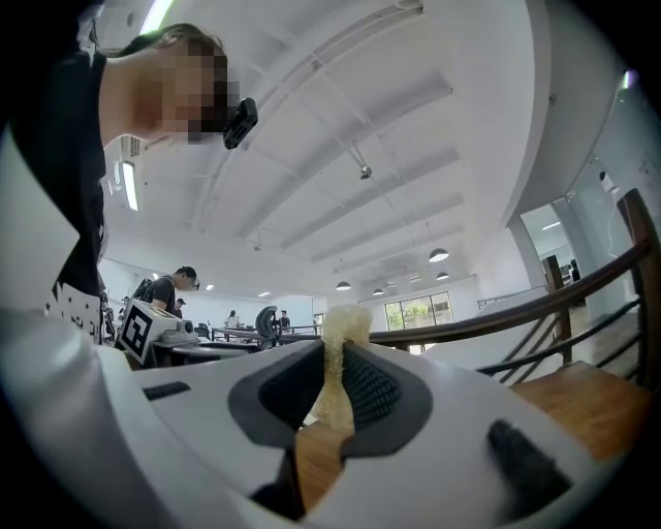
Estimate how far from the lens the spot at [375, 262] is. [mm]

Its depth is about 6522 millimetres.

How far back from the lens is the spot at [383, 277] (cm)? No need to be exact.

670 centimetres, roughly.

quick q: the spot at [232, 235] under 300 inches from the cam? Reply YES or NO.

YES.

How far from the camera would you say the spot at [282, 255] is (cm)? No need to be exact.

It's roughly 575 centimetres from the lens.

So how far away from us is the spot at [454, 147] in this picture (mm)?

Close to 2246 millimetres.

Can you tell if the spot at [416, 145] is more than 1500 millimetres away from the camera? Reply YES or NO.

YES.

